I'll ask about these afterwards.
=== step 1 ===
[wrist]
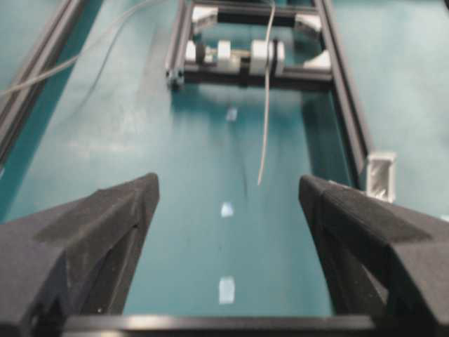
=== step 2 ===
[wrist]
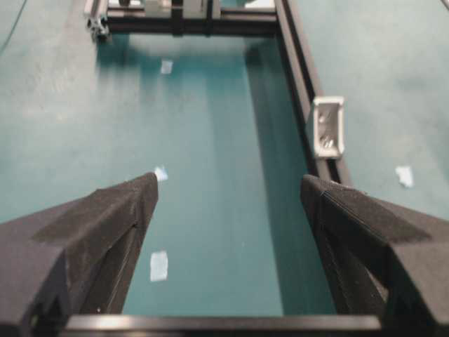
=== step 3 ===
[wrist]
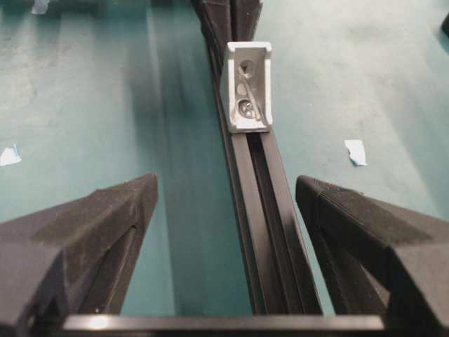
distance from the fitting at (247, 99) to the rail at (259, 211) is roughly 0.056 metres
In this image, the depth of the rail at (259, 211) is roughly 0.173 metres.
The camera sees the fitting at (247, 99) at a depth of 0.203 metres.
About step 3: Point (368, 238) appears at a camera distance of 0.099 metres.
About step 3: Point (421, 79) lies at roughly 0.293 metres from the camera.
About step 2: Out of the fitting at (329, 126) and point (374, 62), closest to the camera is the fitting at (329, 126).
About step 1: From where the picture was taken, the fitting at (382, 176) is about 0.332 metres away.
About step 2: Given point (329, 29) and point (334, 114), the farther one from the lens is point (329, 29).
